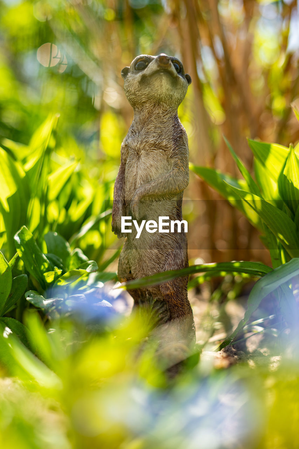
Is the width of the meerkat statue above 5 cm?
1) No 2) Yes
2) Yes
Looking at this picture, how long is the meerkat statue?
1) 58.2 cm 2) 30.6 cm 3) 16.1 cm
2) 30.6 cm
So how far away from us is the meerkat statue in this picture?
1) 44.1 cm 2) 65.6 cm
1) 44.1 cm
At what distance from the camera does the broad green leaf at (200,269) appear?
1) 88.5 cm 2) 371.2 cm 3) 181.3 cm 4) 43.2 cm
4) 43.2 cm
